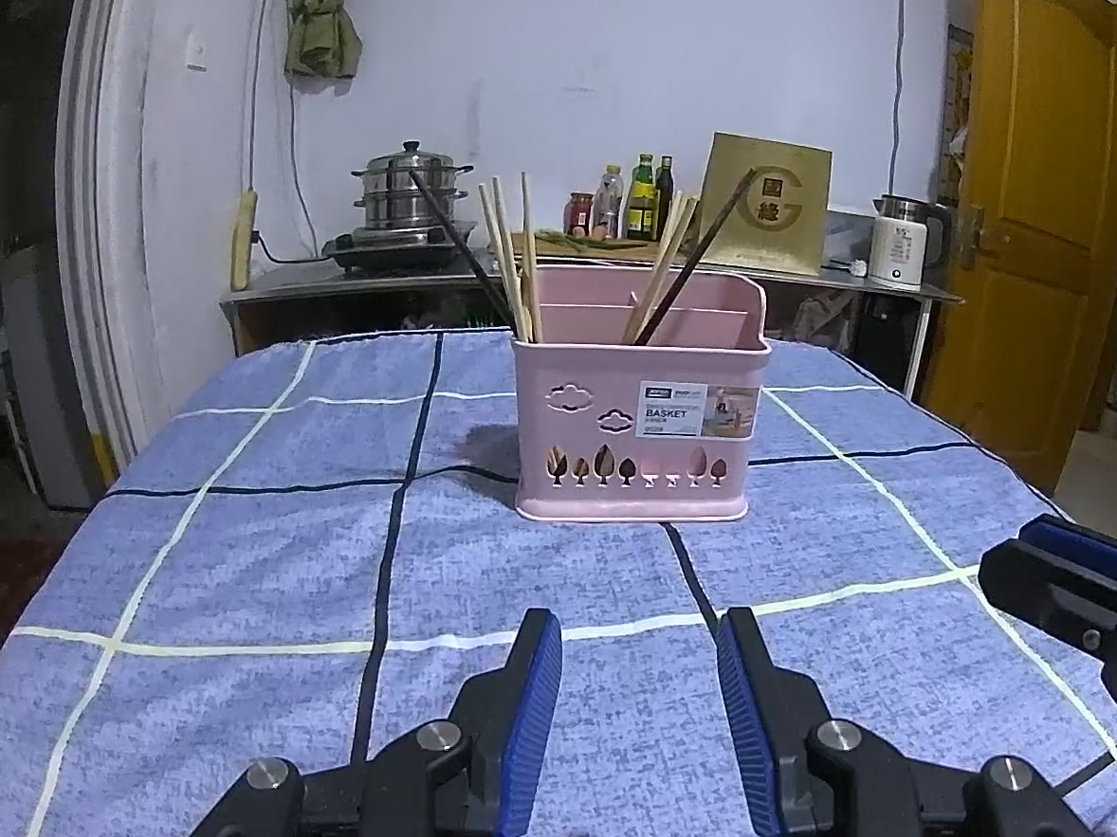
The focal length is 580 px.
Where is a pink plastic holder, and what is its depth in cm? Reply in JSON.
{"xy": [627, 432], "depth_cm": 33.4}
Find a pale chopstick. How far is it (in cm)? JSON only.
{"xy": [685, 202], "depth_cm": 31.2}
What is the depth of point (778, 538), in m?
0.346
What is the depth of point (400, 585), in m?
0.279
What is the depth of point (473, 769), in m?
0.070
